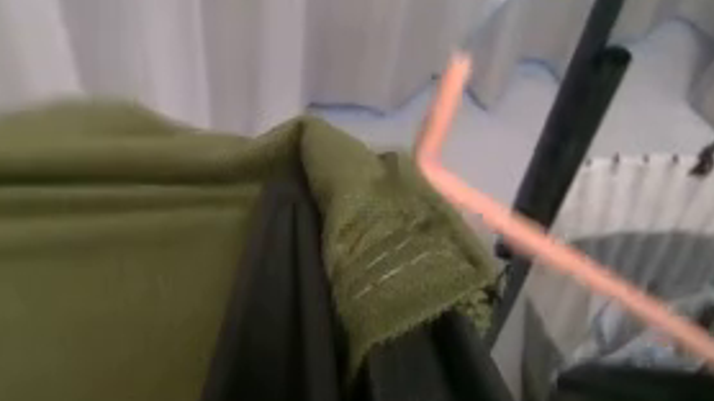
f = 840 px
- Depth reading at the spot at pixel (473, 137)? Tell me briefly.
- 1.62 m or so.
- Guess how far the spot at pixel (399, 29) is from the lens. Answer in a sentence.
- I'd estimate 1.49 m.
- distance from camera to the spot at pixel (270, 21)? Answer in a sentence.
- It's 1.33 m away.
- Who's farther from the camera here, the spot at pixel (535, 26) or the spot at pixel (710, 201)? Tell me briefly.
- the spot at pixel (535, 26)
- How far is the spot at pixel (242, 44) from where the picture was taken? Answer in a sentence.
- The depth is 1.35 m.
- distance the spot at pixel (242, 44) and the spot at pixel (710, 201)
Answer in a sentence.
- My estimate is 0.72 m.
